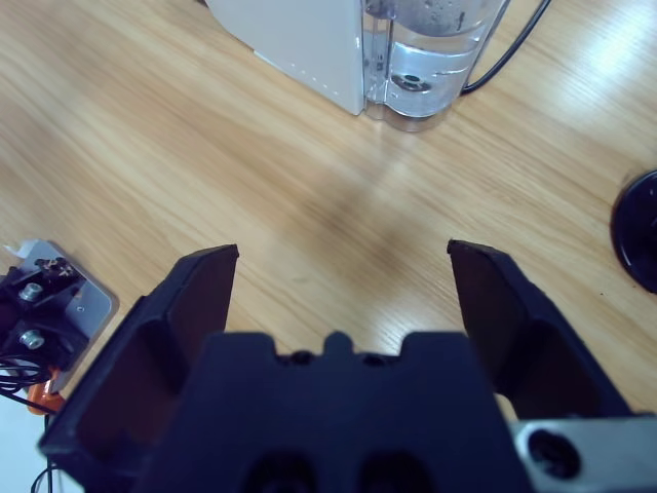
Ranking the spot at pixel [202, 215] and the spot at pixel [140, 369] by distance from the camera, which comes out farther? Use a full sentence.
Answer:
Of the pair the spot at pixel [202, 215] and the spot at pixel [140, 369], the one farther out is the spot at pixel [202, 215].
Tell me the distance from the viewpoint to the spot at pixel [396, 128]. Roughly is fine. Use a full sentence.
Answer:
The distance from the camera to the spot at pixel [396, 128] comes out to 28 centimetres.
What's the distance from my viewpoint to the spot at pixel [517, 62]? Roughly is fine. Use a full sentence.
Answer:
In camera coordinates, the spot at pixel [517, 62] has a depth of 27 centimetres.
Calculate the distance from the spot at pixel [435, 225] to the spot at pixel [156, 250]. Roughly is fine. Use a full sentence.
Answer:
Going straight from the spot at pixel [435, 225] to the spot at pixel [156, 250] covers 26 centimetres.
